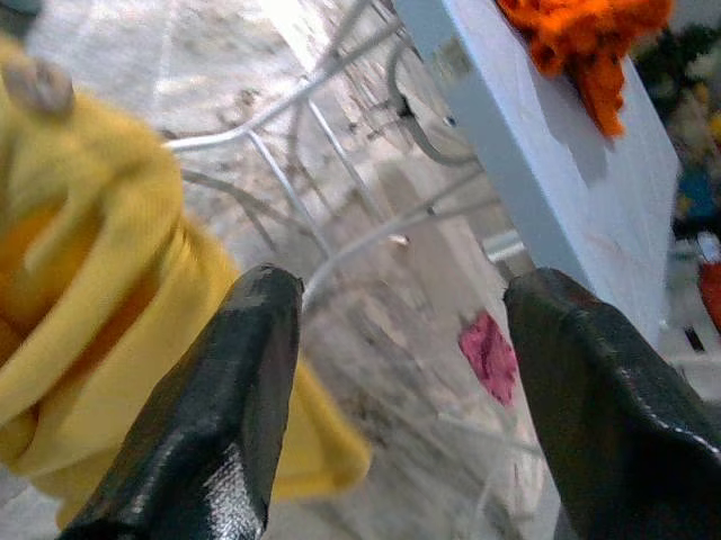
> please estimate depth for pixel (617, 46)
486 millimetres
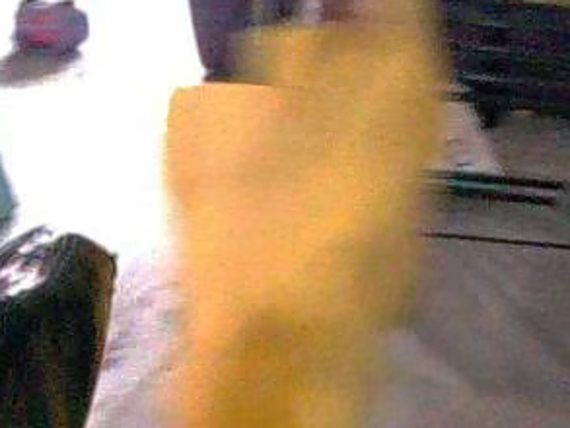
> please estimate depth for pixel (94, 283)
93 millimetres
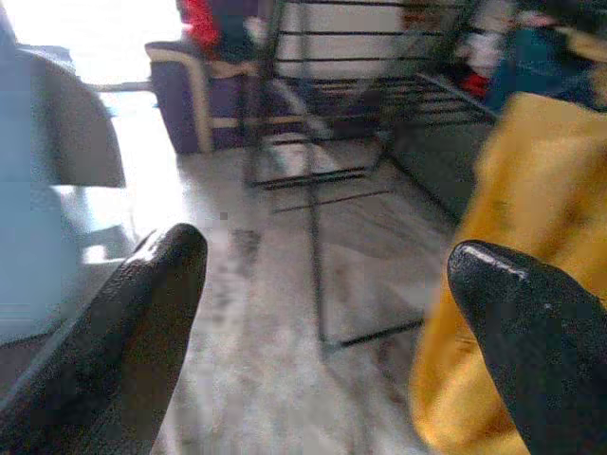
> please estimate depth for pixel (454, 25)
1105 millimetres
